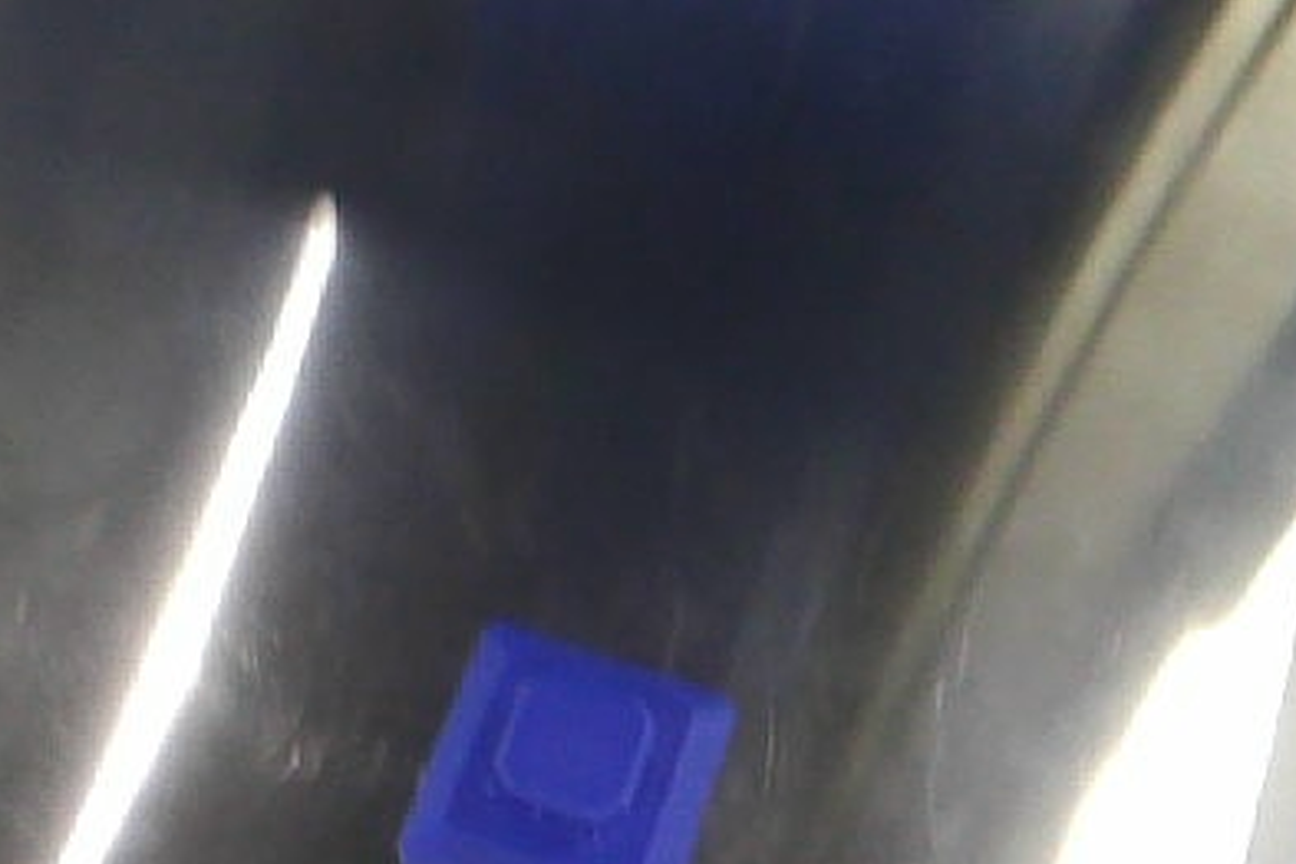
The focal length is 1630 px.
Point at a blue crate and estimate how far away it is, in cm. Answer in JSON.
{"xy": [552, 832], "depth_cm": 26.3}
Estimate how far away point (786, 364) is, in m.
0.385
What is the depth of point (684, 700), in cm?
27.4
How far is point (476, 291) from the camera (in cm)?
39.4
